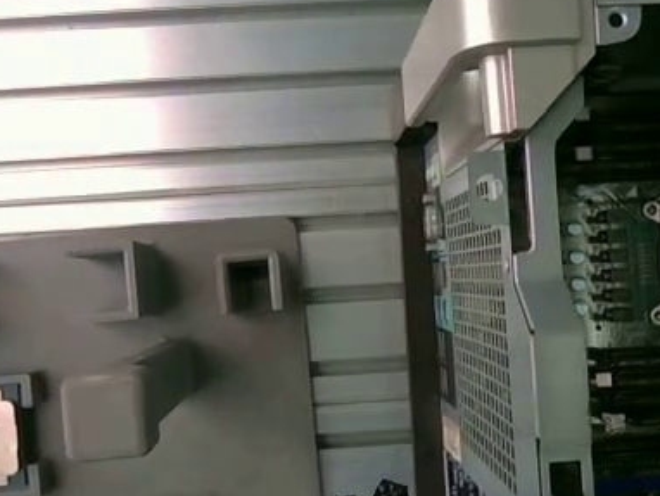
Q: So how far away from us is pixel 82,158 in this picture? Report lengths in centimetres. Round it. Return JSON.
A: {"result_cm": 37}
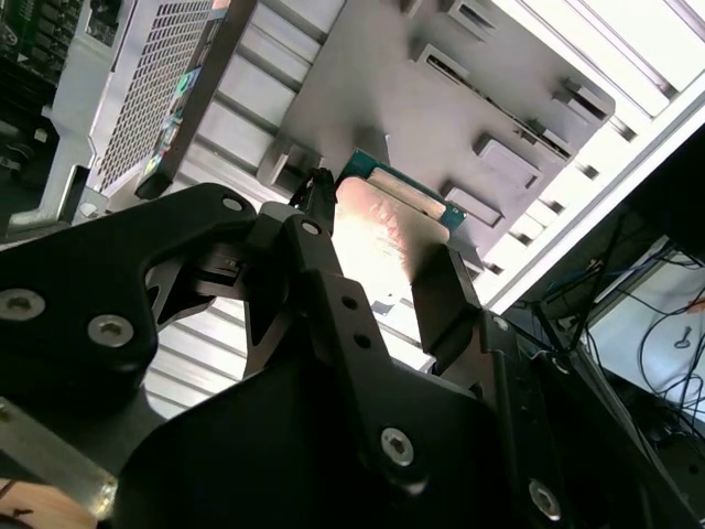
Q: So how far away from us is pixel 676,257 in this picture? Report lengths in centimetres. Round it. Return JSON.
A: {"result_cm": 122}
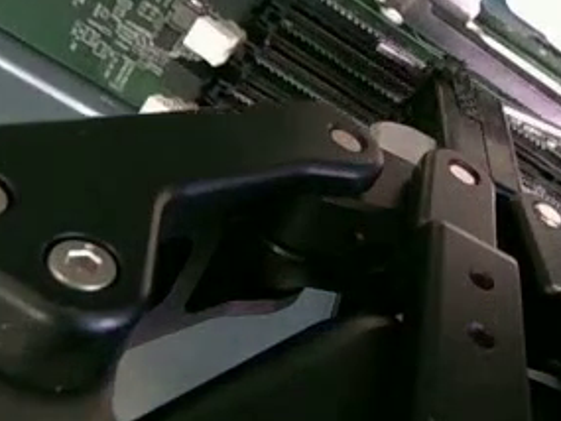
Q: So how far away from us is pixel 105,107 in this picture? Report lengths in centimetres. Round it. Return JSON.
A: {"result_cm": 18}
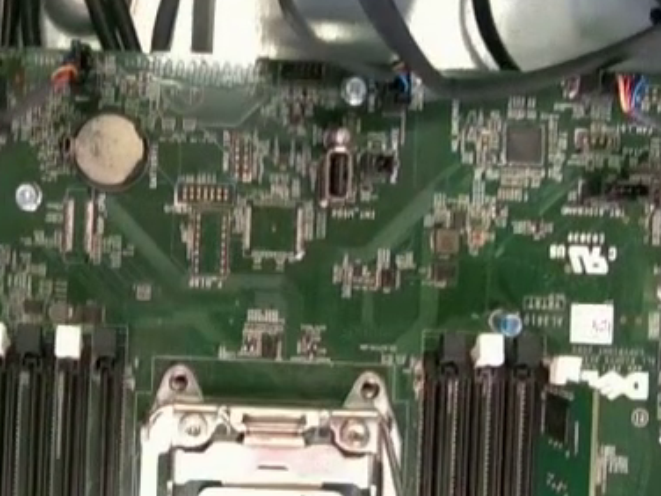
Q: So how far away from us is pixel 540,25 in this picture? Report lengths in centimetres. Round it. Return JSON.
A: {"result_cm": 24}
